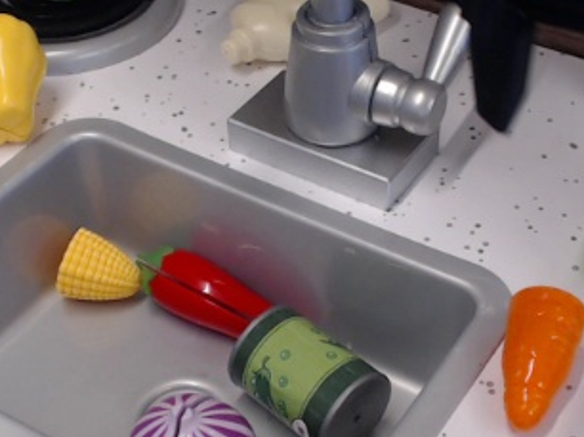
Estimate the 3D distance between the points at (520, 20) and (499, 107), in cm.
3.2
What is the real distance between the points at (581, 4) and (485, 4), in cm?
2.9
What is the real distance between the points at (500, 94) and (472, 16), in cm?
2.9
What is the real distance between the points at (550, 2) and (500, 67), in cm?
2.5
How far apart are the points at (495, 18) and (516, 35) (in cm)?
1.4
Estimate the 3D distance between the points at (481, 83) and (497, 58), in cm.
1.2
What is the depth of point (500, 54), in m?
0.366
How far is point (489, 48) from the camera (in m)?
0.367
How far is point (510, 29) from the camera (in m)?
0.359
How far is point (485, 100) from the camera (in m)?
0.381
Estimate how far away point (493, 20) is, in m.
0.359
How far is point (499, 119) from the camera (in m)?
0.385
